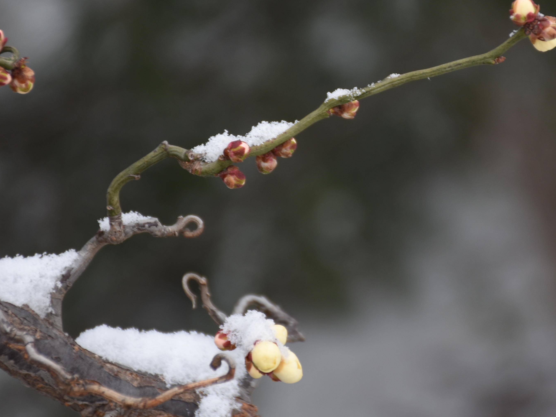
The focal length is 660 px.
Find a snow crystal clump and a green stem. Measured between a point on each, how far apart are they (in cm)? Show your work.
Snow crystal clump: pixel (4, 271), depth ≈ 14.2 cm
Green stem: pixel (294, 127), depth ≈ 12.9 cm
Difference in the image plane ≈ 7.1 cm
Depth difference = 14.2 - 12.9 = 1.3 cm
Total distance = √(difference in the image plane² + depth difference²) = √(7.1² + 1.3²) = 7.2 cm
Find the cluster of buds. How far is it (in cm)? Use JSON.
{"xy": [268, 357], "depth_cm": 12.4}
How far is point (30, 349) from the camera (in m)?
0.135
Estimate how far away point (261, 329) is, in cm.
13.3
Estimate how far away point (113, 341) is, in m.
0.156
